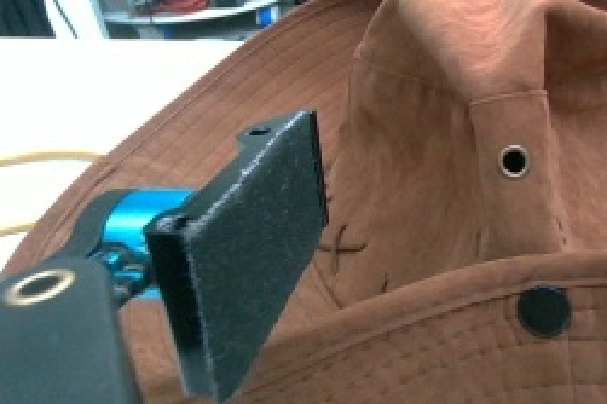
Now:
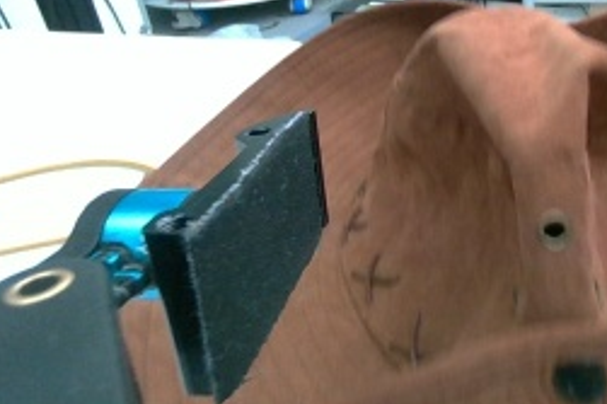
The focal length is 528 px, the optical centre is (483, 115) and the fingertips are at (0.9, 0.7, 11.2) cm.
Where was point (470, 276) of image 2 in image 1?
[436, 234]
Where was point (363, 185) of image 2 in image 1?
[330, 162]
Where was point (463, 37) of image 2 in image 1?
out of view
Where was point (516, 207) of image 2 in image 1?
[477, 145]
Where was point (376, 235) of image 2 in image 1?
[341, 207]
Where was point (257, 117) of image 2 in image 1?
[219, 102]
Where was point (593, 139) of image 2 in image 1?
[553, 85]
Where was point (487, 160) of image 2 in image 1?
[450, 117]
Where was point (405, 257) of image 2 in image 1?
[370, 224]
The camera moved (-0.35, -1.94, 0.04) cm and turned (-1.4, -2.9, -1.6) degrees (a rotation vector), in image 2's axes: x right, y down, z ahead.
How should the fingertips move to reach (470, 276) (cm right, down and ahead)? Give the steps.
Same point in image 1: (436, 234)
Lens distortion: small
Without the rotation = (436, 234) rotated by (1.4, 2.9, 1.6) degrees = (460, 219)
Shift in y = 219 - 276 = -57 px
Pixels from centre = 219 - 115 = 104 px
Depth = (focal length · move down - pixels from centre · move ahead) / shift = (528 · (-1.94) - 104 · 0.04) / (-57) = (-1024.32 - 4.16) / (-57) = -1028.48 / (-57) = 18.0 cm
Right of the camera = (x - centre x) · depth / focal length = (470 - 483) · 18.0 / 528 = -0.4 cm
Down from the camera = (y - centre y) · depth / focal length = (276 - 115) · 18.0 / 528 = 5.5 cm
From the fingertips = (right, down, depth) - fingertips = (-0.4, 5.5, 18.0) - (0.9, 0.7, 11.2) = (-1.3, 4.8, 6.8) cm
Between the fingers? no
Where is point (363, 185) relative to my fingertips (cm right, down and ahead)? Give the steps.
Same point in image 1: (330, 162)
Lens distortion: small
Without the rotation = (330, 162) rotated by (1.4, 2.9, 1.6) degrees = (358, 145)
Shift in y = 145 - 185 = -40 px
Pixels from centre = 145 - 115 = 30 px
Depth = (focal length · move down - pixels from centre · move ahead) / shift = (528 · (-1.94) - 30 · 0.04) / (-40) = (-1024.32 - 1.2) / (-40) = -1025.52 / (-40) = 25.6 cm
Right of the camera = (x - centre x) · depth / focal length = (363 - 483) · 25.6 / 528 = -5.8 cm
Down from the camera = (y - centre y) · depth / focal length = (185 - 115) · 25.6 / 528 = 3.4 cm
From the fingertips = (right, down, depth) - fingertips = (-5.8, 3.4, 25.6) - (0.9, 0.7, 11.2) = (-6.7, 2.7, 14.4) cm
Between the fingers? no
